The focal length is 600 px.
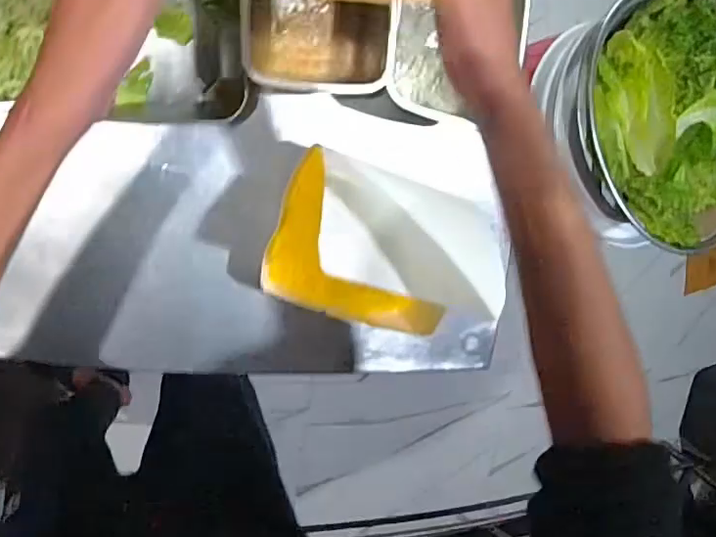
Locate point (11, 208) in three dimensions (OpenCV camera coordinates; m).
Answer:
(-0.153, -0.024, 0.234)

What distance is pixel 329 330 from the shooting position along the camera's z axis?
2.101 ft

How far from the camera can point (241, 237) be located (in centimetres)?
56.4

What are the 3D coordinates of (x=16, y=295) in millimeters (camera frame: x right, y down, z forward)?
(-334, 35, 528)

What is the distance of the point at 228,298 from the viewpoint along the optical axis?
1.892ft

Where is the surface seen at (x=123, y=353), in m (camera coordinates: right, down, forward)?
(-0.223, 0.087, 0.550)

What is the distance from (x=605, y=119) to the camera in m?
0.572

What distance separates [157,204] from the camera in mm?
531

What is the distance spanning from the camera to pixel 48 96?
0.220m

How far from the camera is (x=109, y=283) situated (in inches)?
21.07

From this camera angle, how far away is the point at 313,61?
540 mm

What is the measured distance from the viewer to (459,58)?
0.305 metres
